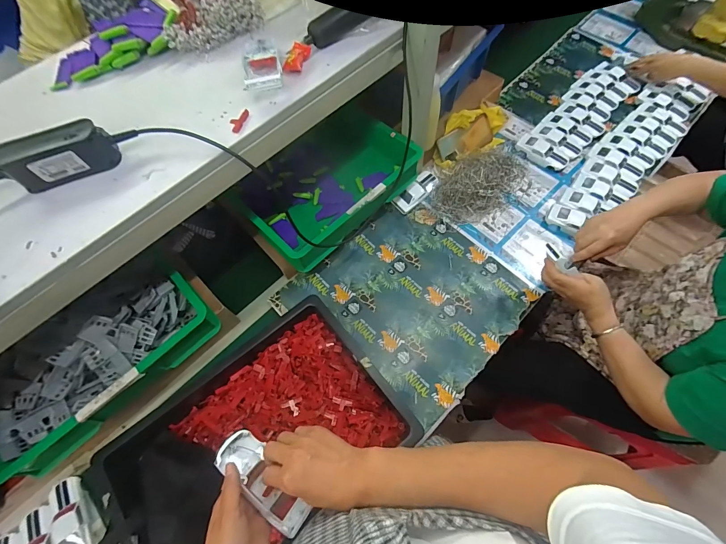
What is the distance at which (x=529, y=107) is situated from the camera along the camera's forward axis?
967 millimetres

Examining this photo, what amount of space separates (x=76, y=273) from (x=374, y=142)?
60.0 cm

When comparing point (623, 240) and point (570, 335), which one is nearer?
point (623, 240)

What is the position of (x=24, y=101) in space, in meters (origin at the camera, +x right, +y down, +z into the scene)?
(-0.505, -0.254, 0.518)

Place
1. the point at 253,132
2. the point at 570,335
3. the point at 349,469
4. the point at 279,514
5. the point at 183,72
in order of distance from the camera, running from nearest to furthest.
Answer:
1. the point at 349,469
2. the point at 279,514
3. the point at 253,132
4. the point at 183,72
5. the point at 570,335

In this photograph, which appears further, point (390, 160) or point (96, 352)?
point (390, 160)

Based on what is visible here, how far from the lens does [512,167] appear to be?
2.858ft

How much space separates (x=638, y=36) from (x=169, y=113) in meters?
1.340

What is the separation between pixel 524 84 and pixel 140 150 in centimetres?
100.3

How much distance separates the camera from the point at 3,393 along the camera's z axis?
21.69 inches

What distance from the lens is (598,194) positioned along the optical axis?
0.807 meters

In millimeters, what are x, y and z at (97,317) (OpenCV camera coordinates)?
(-413, 71, 541)

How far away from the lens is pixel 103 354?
0.551 metres

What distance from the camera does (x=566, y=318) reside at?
91.2 cm

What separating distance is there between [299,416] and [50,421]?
0.383m

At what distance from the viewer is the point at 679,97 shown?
921 mm

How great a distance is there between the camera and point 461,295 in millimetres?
748

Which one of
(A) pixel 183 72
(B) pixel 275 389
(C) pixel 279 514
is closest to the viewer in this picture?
(C) pixel 279 514

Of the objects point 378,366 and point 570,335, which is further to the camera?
point 570,335

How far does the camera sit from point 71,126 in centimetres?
41.2

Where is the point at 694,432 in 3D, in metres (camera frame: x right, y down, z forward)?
(0.551, 0.267, 0.578)

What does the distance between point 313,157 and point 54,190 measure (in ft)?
1.607

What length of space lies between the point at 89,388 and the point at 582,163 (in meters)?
1.124
